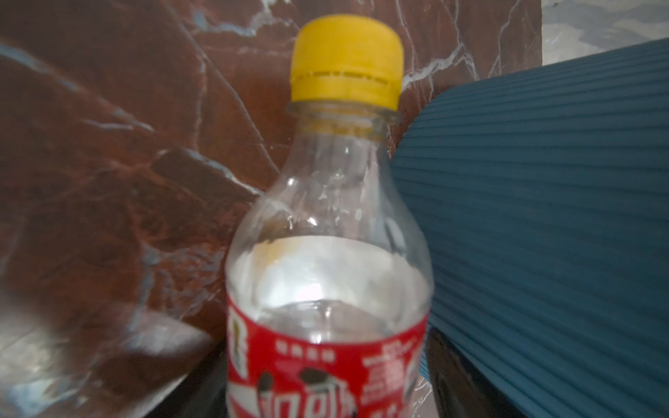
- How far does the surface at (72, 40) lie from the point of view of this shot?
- ~0.053 m.
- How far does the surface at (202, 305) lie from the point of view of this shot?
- ~0.084 m.
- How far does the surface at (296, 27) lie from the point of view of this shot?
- ~0.084 m.
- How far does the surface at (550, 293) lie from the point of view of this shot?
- ~0.073 m.
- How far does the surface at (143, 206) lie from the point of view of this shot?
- ~0.068 m.
